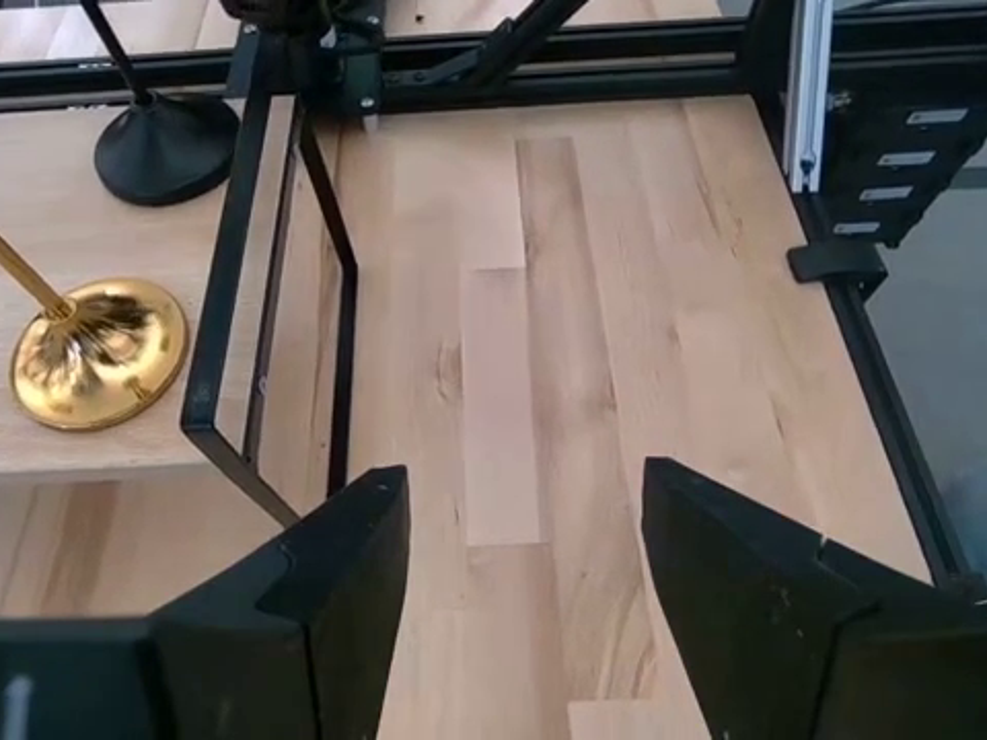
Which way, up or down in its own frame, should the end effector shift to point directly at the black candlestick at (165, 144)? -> Go up.
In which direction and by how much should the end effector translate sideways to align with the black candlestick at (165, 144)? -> Around 14.8 cm to the left.
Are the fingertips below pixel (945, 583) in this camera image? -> No.
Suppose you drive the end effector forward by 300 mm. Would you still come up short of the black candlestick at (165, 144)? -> no
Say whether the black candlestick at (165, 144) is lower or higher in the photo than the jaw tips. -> The black candlestick at (165, 144) is higher in the photo.
